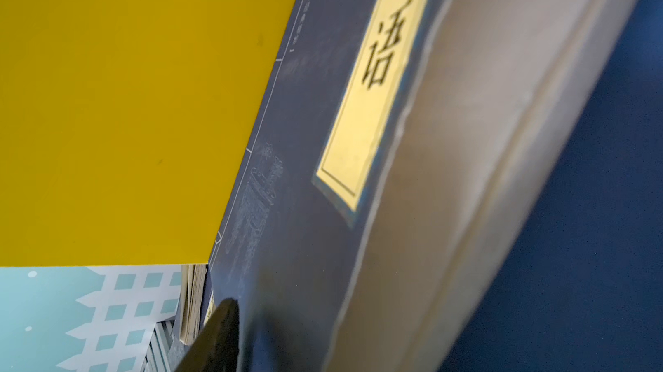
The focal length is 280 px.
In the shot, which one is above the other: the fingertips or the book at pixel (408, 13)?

The book at pixel (408, 13)

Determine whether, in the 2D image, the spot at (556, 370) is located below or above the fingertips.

Below

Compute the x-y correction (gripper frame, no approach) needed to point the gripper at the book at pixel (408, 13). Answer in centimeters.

Right: 2.9 cm and up: 8.7 cm

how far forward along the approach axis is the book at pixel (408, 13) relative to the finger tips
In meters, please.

Roughly 0.011 m

